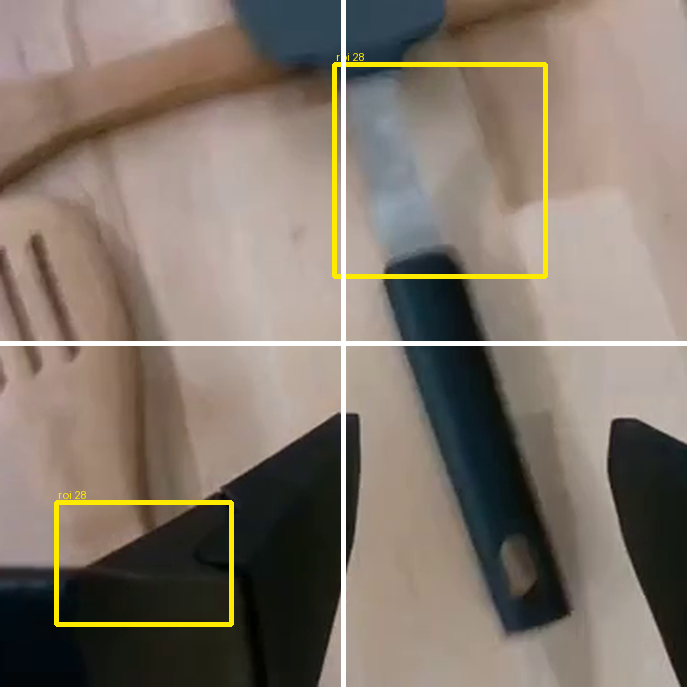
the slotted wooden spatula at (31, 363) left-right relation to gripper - Left.
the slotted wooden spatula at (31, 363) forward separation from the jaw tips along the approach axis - 8 cm.
